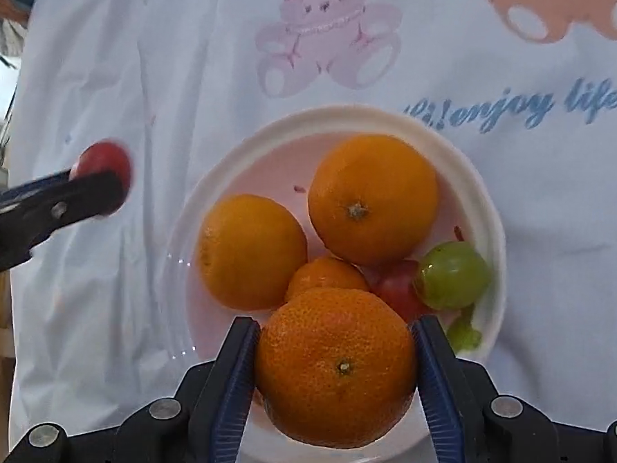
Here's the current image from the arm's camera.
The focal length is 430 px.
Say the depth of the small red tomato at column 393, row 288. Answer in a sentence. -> The small red tomato at column 393, row 288 appears at a camera distance of 19.3 cm.
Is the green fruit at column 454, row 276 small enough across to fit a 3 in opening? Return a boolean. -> True
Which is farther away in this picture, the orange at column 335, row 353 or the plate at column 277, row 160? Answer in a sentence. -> Measured from the camera, the farther of the orange at column 335, row 353 and the plate at column 277, row 160 is the plate.
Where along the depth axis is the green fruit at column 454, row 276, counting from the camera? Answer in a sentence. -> The green fruit at column 454, row 276 has a depth from the camera of 16.9 cm.
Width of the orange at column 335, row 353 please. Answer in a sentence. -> A grasp on the orange at column 335, row 353 requires a jaw opening of about 4.1 cm.
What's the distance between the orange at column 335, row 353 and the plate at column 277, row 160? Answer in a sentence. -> distance from the orange at column 335, row 353 to the plate at column 277, row 160 is roughly 17.3 cm
